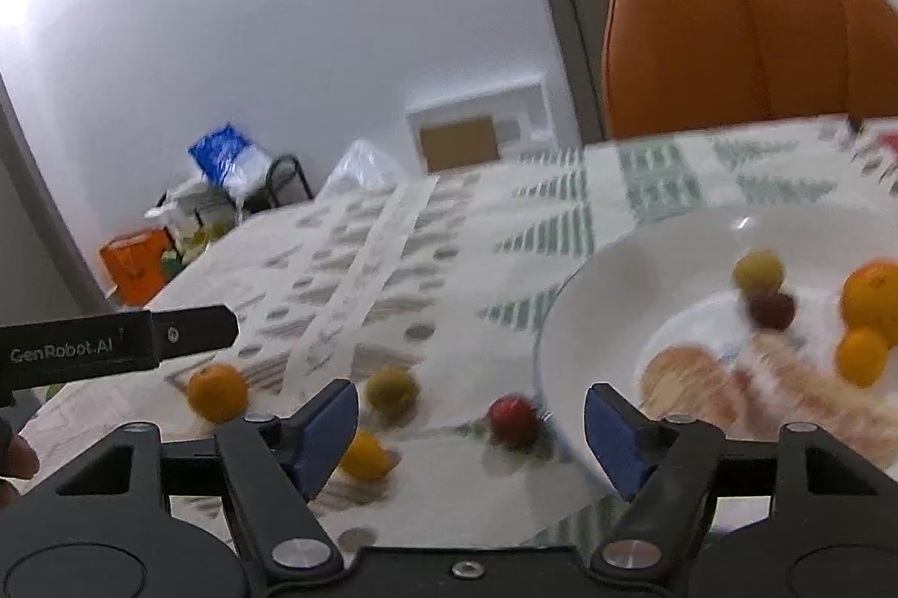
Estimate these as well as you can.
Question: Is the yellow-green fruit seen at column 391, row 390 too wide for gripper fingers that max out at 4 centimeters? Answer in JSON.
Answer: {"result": false}

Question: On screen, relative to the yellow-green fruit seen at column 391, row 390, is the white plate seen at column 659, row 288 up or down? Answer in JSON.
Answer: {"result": "up"}

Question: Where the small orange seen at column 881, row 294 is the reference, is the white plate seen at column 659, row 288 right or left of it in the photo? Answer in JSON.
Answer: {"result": "left"}

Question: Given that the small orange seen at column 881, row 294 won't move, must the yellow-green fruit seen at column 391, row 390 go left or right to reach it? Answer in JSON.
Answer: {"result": "right"}

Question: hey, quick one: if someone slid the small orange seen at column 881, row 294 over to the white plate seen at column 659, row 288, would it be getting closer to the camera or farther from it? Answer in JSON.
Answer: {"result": "farther"}

